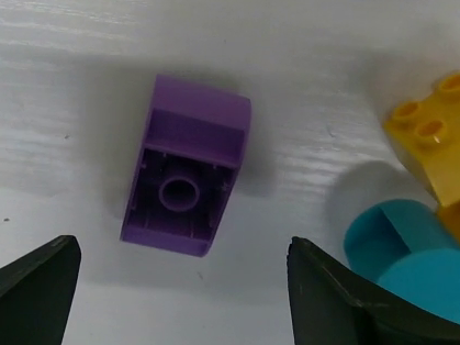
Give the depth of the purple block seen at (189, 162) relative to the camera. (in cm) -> roughly 13.9 cm
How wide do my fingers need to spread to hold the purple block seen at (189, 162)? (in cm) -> roughly 3.1 cm
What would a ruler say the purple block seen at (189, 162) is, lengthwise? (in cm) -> roughly 5.7 cm
